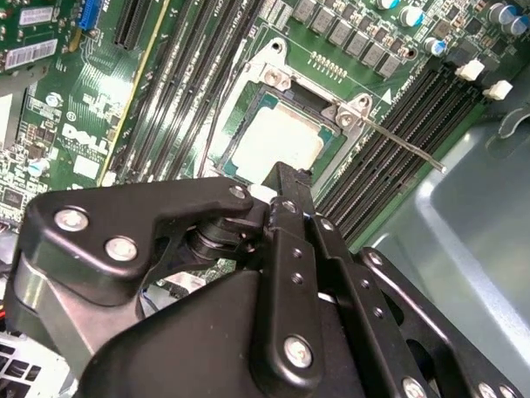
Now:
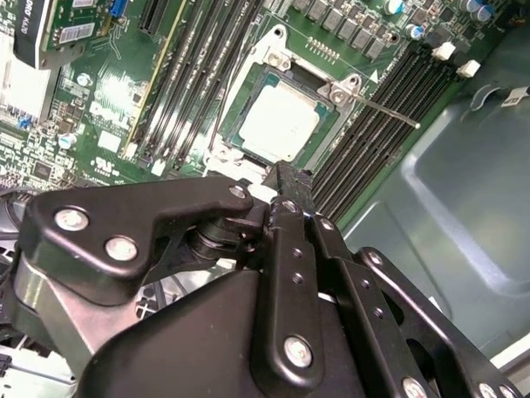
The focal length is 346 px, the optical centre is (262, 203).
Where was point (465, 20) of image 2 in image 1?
[495, 33]
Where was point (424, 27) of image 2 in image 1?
[446, 41]
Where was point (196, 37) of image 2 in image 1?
[181, 53]
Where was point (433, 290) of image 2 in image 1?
hidden
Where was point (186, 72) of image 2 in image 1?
[169, 92]
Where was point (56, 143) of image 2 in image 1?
[26, 169]
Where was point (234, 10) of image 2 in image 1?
[225, 22]
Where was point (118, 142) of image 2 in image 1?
[96, 168]
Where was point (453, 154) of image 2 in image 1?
[477, 187]
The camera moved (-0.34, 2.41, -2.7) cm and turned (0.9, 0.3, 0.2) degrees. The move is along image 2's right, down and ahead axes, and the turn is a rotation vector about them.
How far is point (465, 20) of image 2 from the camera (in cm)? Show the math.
In image 1: (495, 33)
Lens distortion: small
Without the rotation = (495, 33) rotated by (-0.9, -0.3, -0.2) degrees = (490, 39)
Shift in x = 490 - 465 = 25 px
Pixels from centre = 490 - 262 = 228 px
Depth = (focal length · move right - pixels from centre · move ahead) / shift = (346 · (-0.34) - 228 · (-2.7)) / 25 = (-117.64 - (-615.6)) / 25 = 497.96 / 25 = 19.9 cm
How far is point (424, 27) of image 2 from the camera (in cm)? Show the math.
In image 1: (446, 41)
Lens distortion: small
Without the rotation = (446, 41) rotated by (-0.9, -0.3, -0.2) degrees = (442, 47)
Shift in y = 47 - 27 = 20 px
Pixels from centre = 47 - 203 = -156 px
Depth = (focal length · move down - pixels from centre · move ahead) / shift = (346 · 2.41 - (-156) · (-2.7)) / 20 = (833.86 - 421.2) / 20 = 412.66 / 20 = 20.6 cm
